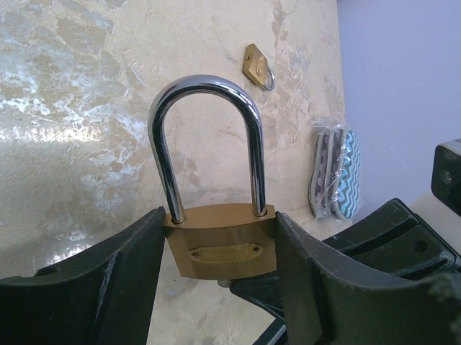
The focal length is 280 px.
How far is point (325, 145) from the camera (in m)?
0.449
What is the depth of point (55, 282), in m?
0.063
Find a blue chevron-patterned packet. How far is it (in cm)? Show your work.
Pixel: (335, 172)
Opposite edges: (332, 217), (338, 124)
Apparent size = sqrt((338 - 332)**2 + (217 - 124)**2) = 93 px
True size ~ 14.5 cm
Distance = focal length * true size / apparent size = 280 * 14.5 / 93 = 43.7 cm
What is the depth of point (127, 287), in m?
0.098
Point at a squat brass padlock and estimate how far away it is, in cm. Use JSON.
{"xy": [223, 248], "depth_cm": 13.6}
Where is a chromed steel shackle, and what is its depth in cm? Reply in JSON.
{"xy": [205, 129], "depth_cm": 26.0}
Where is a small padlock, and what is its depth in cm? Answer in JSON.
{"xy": [254, 63], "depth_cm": 30.9}
